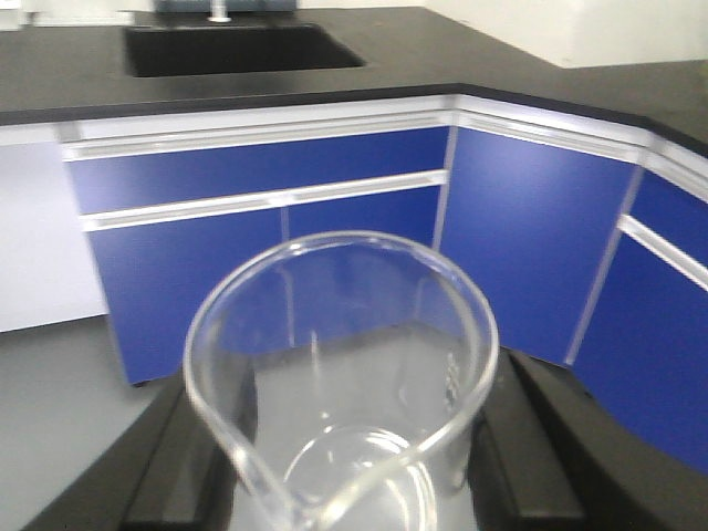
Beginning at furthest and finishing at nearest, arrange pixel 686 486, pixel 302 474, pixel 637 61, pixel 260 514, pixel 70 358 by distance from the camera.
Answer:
pixel 70 358 → pixel 637 61 → pixel 302 474 → pixel 260 514 → pixel 686 486

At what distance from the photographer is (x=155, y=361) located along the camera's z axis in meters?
1.283

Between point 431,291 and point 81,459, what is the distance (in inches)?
52.35

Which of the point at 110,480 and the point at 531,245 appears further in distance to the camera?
the point at 531,245

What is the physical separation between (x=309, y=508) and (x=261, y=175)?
3.526 ft

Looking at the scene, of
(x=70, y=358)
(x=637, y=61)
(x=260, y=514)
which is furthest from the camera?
(x=70, y=358)

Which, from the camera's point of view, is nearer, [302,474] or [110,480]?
[110,480]

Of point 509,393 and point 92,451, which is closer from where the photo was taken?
point 509,393

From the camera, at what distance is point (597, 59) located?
4.217 feet

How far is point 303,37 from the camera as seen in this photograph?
1518 mm

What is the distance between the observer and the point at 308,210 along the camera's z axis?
1211 mm

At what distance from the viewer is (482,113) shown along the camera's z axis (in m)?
1.180

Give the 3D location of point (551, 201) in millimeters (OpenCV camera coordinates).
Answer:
(434, -100, 1202)

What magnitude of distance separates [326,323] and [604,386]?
1343mm

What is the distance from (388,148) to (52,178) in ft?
2.681

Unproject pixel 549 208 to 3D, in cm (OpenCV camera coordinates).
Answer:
(43.2, -8.7, 121.1)

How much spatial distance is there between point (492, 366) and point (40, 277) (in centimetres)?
160.3

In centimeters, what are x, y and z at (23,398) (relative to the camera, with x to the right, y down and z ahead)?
(-80.1, 36.8, 134.5)

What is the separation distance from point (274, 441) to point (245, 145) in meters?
1.007

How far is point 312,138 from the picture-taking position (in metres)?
1.124

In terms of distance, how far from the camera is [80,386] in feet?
4.536

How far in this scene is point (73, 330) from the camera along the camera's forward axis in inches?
61.13

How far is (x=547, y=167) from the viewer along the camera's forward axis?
1.171 meters
